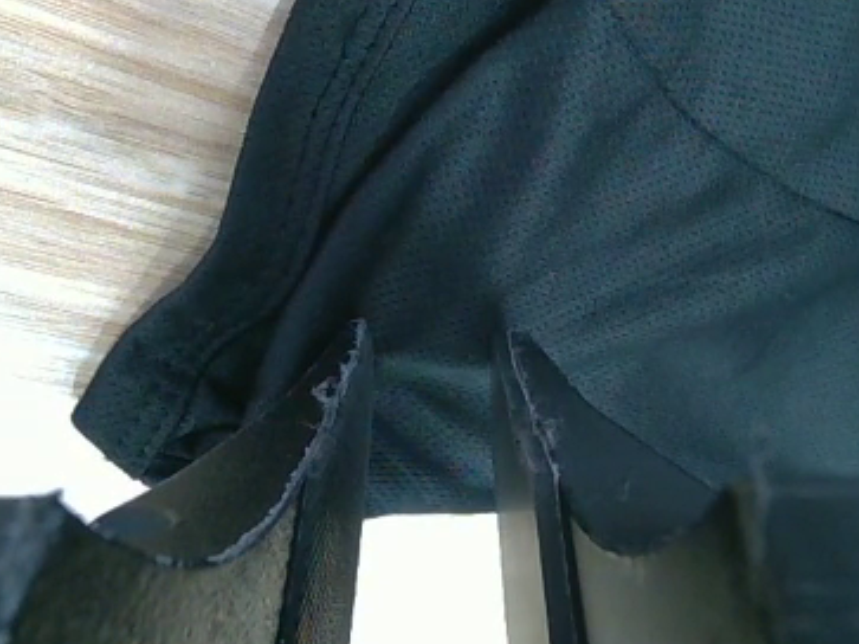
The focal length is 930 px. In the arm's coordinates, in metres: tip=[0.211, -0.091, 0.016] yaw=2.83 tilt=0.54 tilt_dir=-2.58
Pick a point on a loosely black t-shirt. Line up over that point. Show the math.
Loosely black t-shirt: at (751, 10)
Going straight down, the gripper lands at: (429, 338)
Gap right in the picture ~ 0.054 m
Gap up in the picture ~ 0.049 m
Picture right, in the arm's axes = (cos(yaw), sin(yaw)) = (cos(2.83), sin(2.83)) = (-0.952, 0.307)
Picture up, in the arm's axes = (-sin(yaw), cos(yaw)) = (-0.307, -0.952)
Move = gap right * picture right + gap up * picture up = 0.054 * (-0.952, 0.307) + 0.049 * (-0.307, -0.952) = (-0.066, -0.030) m
Target = tip + move = (0.211, -0.091) + (-0.066, -0.030) = (0.145, -0.121) m
Length of the move = sqrt((-0.066)**2 + (-0.030)**2) = 0.072 m
Already lined up (within 0.02 m)? 0.072 >= 0.02, so no
